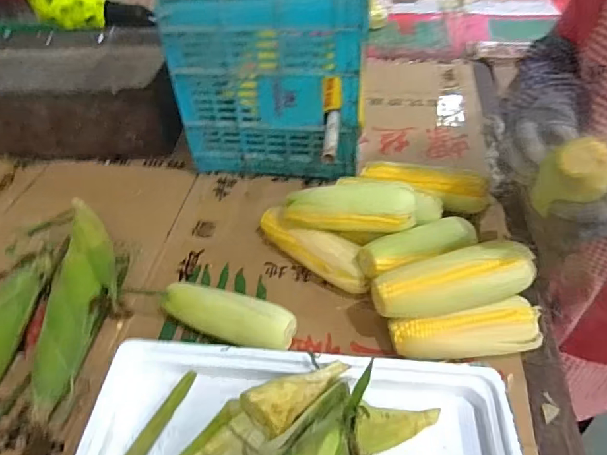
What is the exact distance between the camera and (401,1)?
1427mm

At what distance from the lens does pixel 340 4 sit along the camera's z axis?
2.053ft

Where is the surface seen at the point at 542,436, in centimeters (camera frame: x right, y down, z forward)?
(27.6, 24.3, 56.0)

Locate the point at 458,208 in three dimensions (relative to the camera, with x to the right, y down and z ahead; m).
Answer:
(0.238, -0.030, 0.736)

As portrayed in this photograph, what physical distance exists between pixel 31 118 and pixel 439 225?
796 mm

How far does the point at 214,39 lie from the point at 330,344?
0.477m

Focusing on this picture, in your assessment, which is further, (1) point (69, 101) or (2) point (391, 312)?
(1) point (69, 101)

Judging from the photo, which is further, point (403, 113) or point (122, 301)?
point (403, 113)

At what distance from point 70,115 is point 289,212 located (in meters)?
0.522

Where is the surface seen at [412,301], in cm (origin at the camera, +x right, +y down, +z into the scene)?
(12.8, 8.7, 56.0)

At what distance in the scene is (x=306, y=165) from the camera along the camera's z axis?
83.4 centimetres

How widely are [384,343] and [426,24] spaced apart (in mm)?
1103

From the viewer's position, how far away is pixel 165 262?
0.736 metres

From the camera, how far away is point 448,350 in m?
0.574

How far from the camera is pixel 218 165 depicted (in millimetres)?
861

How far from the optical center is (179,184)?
863 mm

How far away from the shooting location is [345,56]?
686mm

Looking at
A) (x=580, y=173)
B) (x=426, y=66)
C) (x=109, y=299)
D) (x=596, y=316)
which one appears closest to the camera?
(x=580, y=173)

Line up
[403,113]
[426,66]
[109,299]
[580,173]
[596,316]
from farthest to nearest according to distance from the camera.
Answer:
[426,66], [403,113], [596,316], [109,299], [580,173]

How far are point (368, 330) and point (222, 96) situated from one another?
1.442 ft

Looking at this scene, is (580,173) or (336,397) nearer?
(580,173)

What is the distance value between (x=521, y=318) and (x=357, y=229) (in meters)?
0.230

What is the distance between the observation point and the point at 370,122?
1050 millimetres
